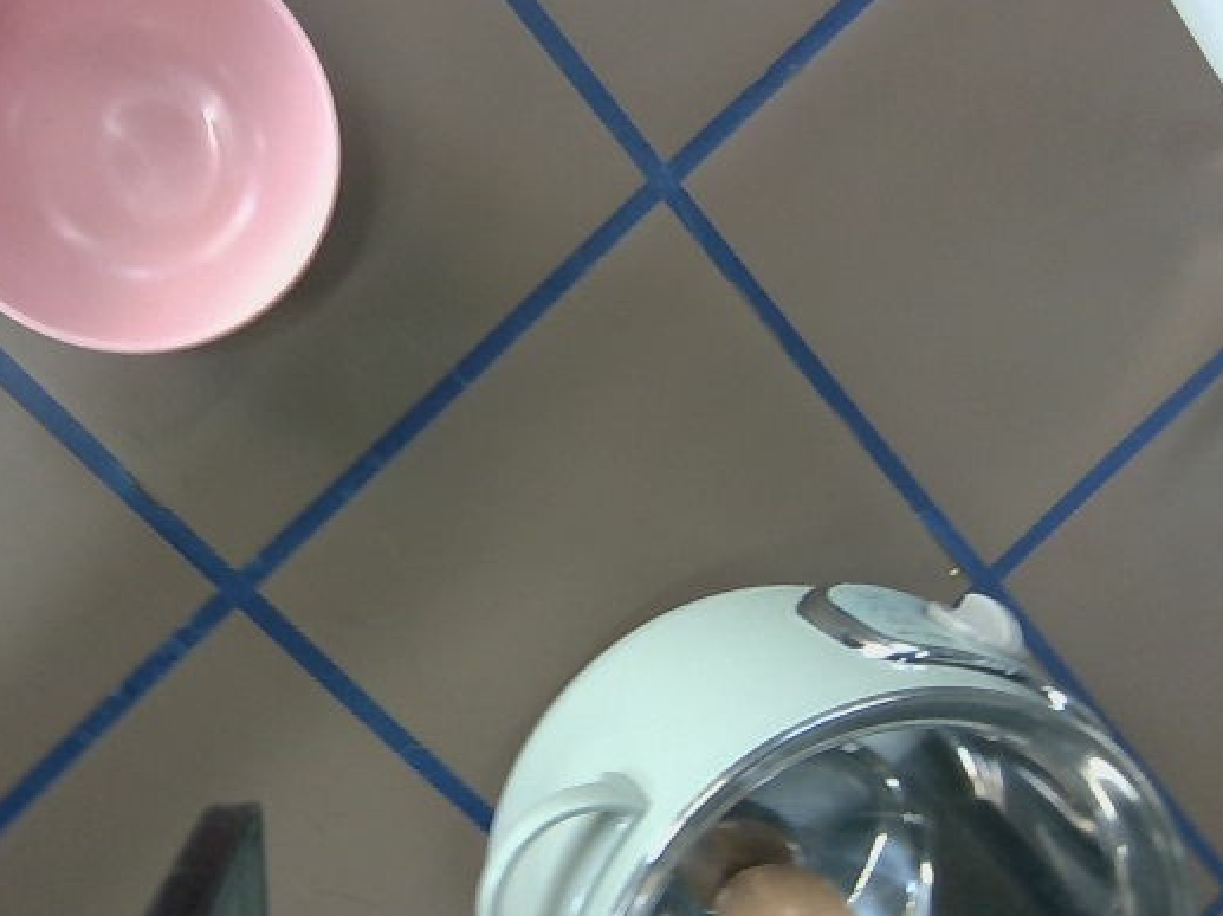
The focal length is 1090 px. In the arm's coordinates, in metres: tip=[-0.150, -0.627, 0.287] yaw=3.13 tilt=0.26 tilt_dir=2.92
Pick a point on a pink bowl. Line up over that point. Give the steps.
Pink bowl: pixel (117, 152)
Where the gripper would land: (356, 470)
Error right in the picture ~ -0.082 m
Error up in the picture ~ 0.122 m
Picture right, in the arm's axes = (cos(yaw), sin(yaw)) = (cos(3.13), sin(3.13)) = (-1.000, 0.012)
Picture up, in the arm's axes = (-sin(yaw), cos(yaw)) = (-0.012, -1.000)
Move = error right * picture right + error up * picture up = -0.082 * (-1.000, 0.012) + 0.122 * (-0.012, -1.000) = (0.081, -0.123) m
New position = tip + move = (-0.150, -0.627) + (0.081, -0.123) = (-0.069, -0.750) m
Distance to move = sqrt(0.081**2 + (-0.123)**2) = 0.147 m
Lined up already (within 0.02 m)? 0.147 >= 0.02, so no
